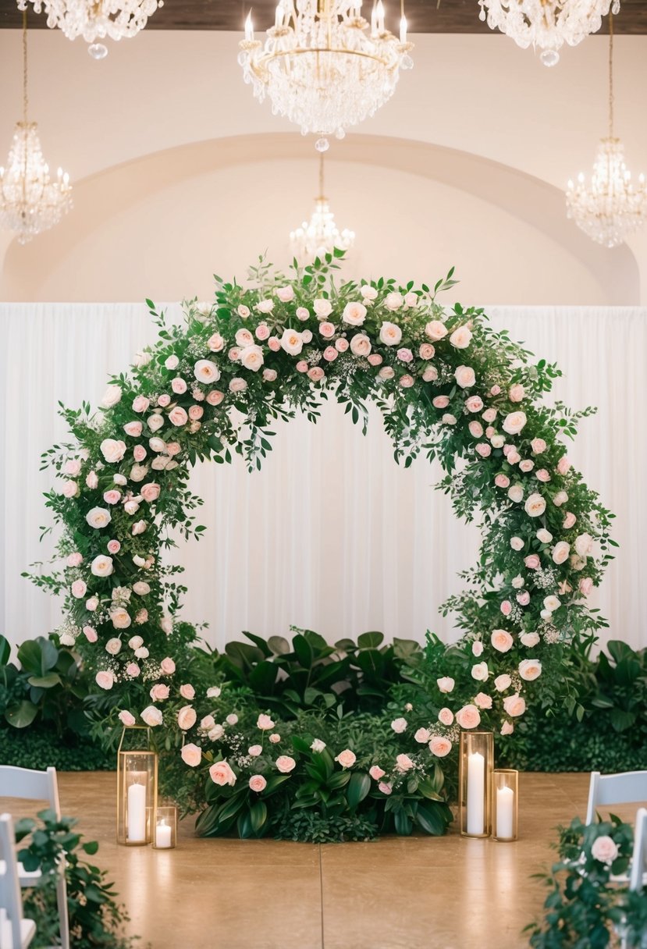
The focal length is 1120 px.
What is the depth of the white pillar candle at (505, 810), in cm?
569.1
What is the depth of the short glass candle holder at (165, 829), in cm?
551.2
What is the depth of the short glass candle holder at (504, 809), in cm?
570.3
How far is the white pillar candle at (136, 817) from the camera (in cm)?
555.1
